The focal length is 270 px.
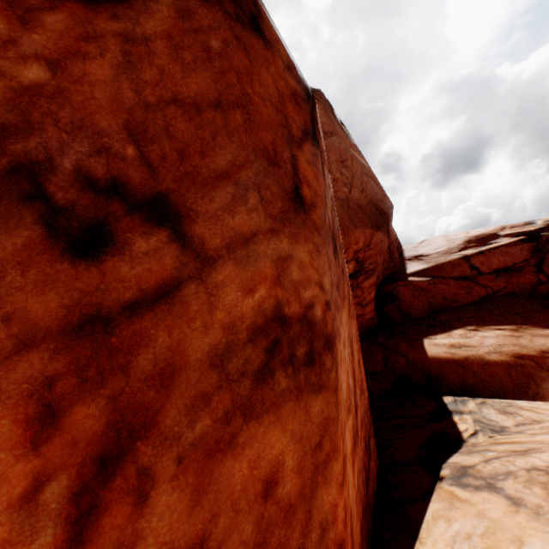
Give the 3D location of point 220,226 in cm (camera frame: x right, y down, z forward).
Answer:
(-31, -27, 155)

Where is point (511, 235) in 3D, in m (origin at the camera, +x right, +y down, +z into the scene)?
(11.14, -1.83, 12.89)

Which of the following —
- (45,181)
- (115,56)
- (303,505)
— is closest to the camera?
(45,181)

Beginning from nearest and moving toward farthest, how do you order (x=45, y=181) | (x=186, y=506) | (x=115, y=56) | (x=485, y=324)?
(x=45, y=181), (x=186, y=506), (x=115, y=56), (x=485, y=324)

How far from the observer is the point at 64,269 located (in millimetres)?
1177

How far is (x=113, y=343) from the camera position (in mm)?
1229

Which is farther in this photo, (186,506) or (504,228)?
(504,228)

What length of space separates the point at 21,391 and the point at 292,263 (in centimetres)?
150

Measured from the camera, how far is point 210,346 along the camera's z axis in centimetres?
144

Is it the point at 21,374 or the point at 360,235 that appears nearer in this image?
the point at 21,374

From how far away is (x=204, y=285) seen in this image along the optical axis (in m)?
1.46

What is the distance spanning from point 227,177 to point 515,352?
430 inches

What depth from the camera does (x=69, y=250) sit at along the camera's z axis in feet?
3.92

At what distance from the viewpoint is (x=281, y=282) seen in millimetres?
1777

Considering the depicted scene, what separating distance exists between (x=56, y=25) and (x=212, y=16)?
2.87 ft

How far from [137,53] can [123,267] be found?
1.15m

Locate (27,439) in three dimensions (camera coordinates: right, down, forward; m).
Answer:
(-0.95, 0.63, 1.05)

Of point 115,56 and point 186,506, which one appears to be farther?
point 115,56

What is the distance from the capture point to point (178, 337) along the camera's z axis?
137 cm

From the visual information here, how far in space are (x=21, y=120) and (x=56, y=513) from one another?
160 cm

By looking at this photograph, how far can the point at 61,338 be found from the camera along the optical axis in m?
1.14

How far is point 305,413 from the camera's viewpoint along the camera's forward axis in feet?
5.77

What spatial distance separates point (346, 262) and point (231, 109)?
361 inches
